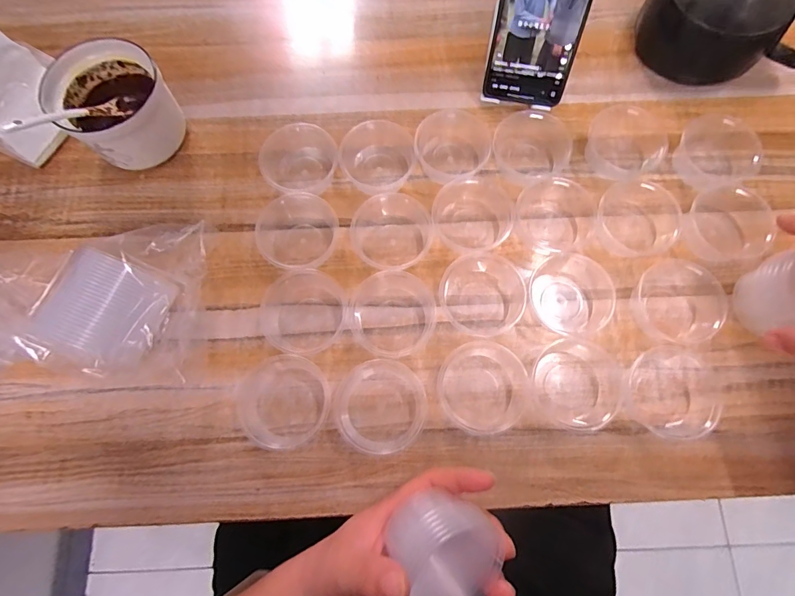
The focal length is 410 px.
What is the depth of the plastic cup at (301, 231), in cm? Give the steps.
Edges: (254, 232), (337, 232)
Actual size ≈ 7.3 cm
Size in pixels = 337 − 254 = 83 px
Distance from the camera = focal length × actual size ÷ size in pixels = 410 × 7.3 ÷ 83 = 36.1 cm
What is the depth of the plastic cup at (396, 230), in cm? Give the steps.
Edges: (349, 230), (432, 230)
Actual size ≈ 7.3 cm
Size in pixels = 432 − 349 = 83 px
Distance from the camera = focal length × actual size ÷ size in pixels = 410 × 7.3 ÷ 83 = 36.1 cm
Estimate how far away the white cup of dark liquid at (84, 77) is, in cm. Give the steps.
Edges: (55, 59), (181, 146)
Actual size ≈ 13.9 cm
Size in pixels = √((181 − 55)² + (146 − 59)²) = 153 px
Distance from the camera = focal length × actual size ÷ size in pixels = 410 × 13.9 ÷ 153 = 37.2 cm
